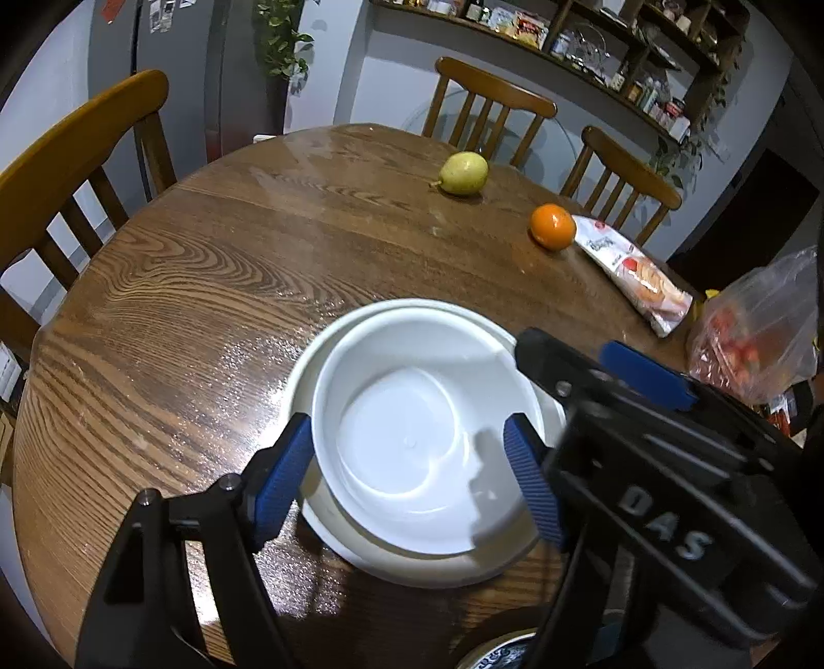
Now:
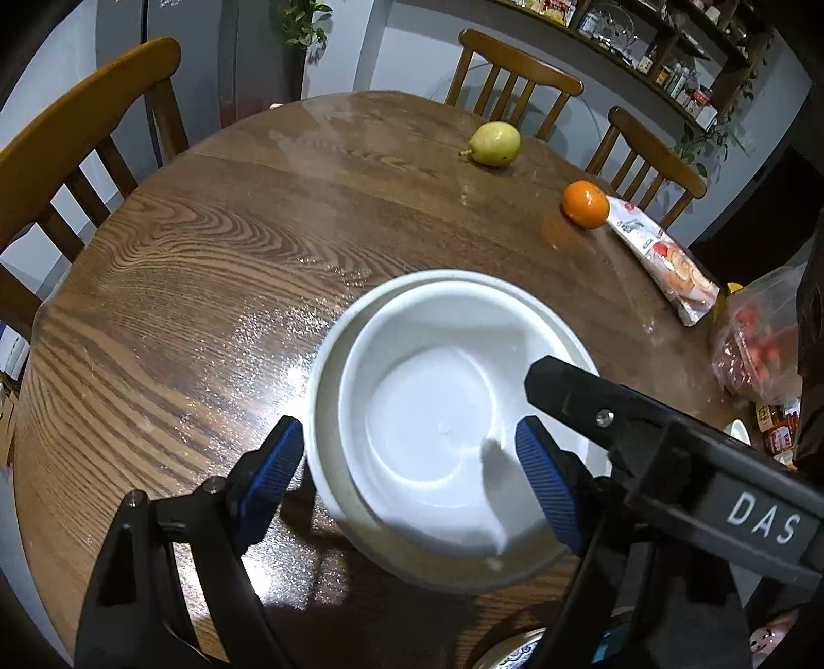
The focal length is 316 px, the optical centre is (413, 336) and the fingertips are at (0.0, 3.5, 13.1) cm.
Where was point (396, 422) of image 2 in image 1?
[365, 438]
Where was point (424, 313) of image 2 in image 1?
[388, 338]
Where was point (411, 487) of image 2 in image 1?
[385, 498]
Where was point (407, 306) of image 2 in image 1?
[372, 332]
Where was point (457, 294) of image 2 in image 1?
[419, 319]
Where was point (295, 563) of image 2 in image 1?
[291, 575]
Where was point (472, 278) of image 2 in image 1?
[434, 306]
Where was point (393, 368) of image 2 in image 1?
[362, 391]
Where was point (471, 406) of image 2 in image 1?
[435, 423]
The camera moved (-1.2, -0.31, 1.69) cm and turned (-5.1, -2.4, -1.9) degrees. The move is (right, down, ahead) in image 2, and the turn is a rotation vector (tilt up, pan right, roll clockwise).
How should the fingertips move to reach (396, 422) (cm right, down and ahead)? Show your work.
Same point in image 1: (365, 438)
Lens distortion: too large to triangulate
Depth ≈ 14.8 cm
Right of the camera = (x - centre x) × depth / focal length = (396 - 413) × 14.8 / 316 = -0.8 cm
Down from the camera = (y - centre y) × depth / focal length = (422 - 336) × 14.8 / 316 = 4.0 cm
From the fingertips = (right, down, depth) - fingertips = (-0.8, 4.0, 14.8) - (0.0, 3.5, 13.1) = (-0.8, 0.5, 1.7) cm
Would the fingertips close on that exact spot? no
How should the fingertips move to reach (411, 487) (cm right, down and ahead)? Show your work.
Same point in image 1: (385, 498)
Lens distortion: too large to triangulate
Depth ≈ 13.6 cm
Right of the camera ≈ -0.1 cm
Down from the camera ≈ 7.0 cm
From the fingertips = (right, down, depth) - fingertips = (-0.1, 7.0, 13.6) - (0.0, 3.5, 13.1) = (-0.1, 3.5, 0.5) cm
Would the fingertips close on that exact spot? no
